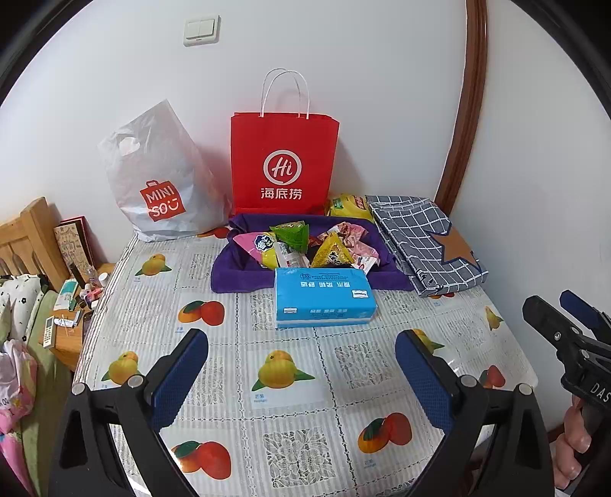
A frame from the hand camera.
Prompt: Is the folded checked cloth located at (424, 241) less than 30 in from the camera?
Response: yes

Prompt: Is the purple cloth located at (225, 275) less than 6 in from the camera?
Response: no

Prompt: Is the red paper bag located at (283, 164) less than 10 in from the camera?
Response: no

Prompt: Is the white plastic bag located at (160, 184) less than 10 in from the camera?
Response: no

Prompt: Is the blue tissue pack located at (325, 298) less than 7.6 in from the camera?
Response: no

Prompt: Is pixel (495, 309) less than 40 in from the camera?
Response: yes

